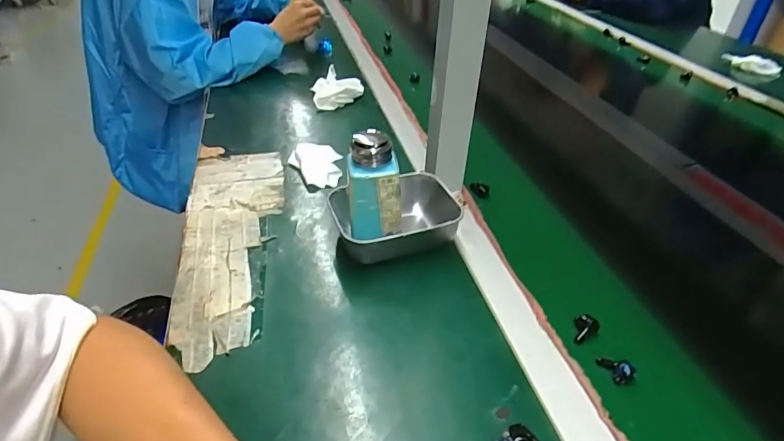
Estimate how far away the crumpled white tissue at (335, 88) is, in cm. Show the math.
Endpoints: (348, 78), (319, 110)
Actual span ~ 7.9 cm
Apparent span = sqrt((348 - 319)**2 + (110 - 78)**2) = 43 px
Focal length ~ 460 px
Distance from the camera = focal length * actual span / apparent span = 460 * 7.9 / 43 = 84.5 cm
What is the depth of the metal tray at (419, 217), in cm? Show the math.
Endpoints: (338, 230), (462, 206)
Actual span ~ 14.0 cm
Apparent span = sqrt((462 - 338)**2 + (230 - 206)**2) = 126 px
Distance from the camera = focal length * actual span / apparent span = 460 * 14.0 / 126 = 51.1 cm
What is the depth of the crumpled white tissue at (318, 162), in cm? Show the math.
Endpoints: (288, 157), (342, 157)
Actual span ~ 7.6 cm
Apparent span = 342 - 288 = 54 px
Distance from the camera = focal length * actual span / apparent span = 460 * 7.6 / 54 = 64.7 cm
